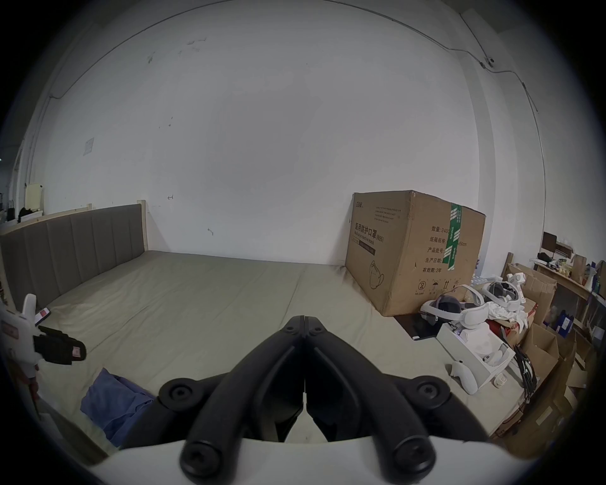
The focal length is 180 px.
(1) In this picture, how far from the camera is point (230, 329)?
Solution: 49.1 centimetres
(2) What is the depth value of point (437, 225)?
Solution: 55.9 centimetres
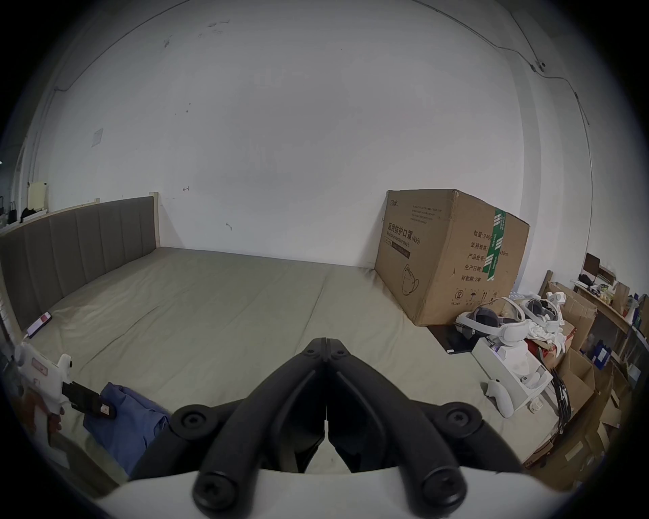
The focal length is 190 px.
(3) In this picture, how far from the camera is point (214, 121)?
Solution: 85.1 centimetres
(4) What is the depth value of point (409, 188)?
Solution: 106.2 centimetres
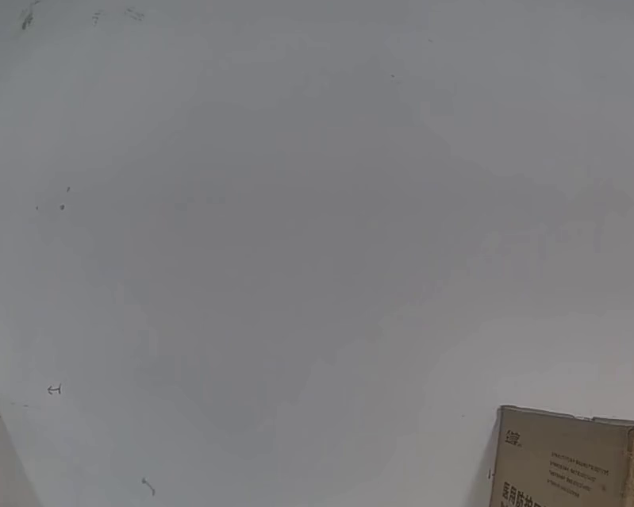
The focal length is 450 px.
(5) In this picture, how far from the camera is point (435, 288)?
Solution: 117.0 centimetres
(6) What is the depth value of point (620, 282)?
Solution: 113.9 centimetres
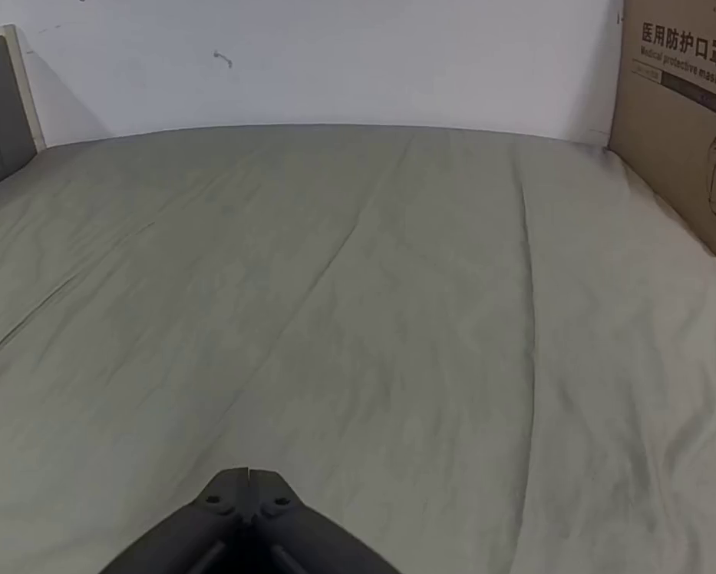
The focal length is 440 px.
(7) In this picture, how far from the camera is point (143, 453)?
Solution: 26.9 centimetres
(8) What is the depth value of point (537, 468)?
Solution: 28.3 centimetres
